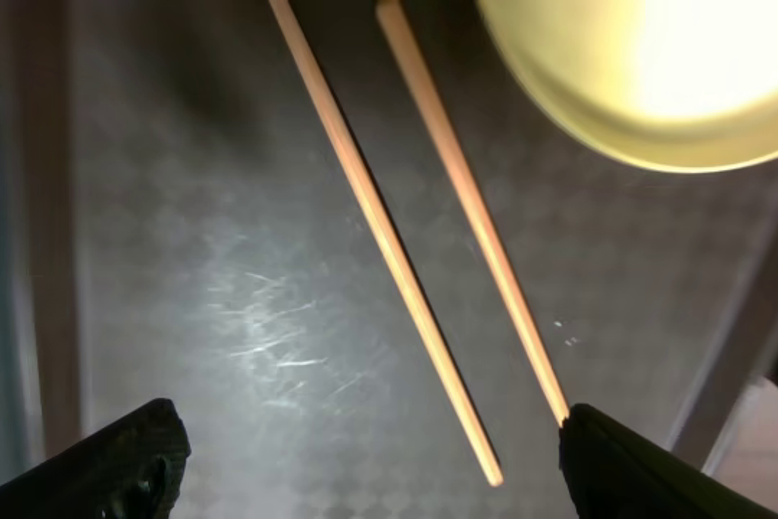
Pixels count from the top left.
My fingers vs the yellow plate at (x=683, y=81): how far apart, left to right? right: 11.2 centimeters
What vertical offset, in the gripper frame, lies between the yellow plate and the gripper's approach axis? up: 5.7 centimeters
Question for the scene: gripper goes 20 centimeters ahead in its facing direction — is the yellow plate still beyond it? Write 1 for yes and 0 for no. 0
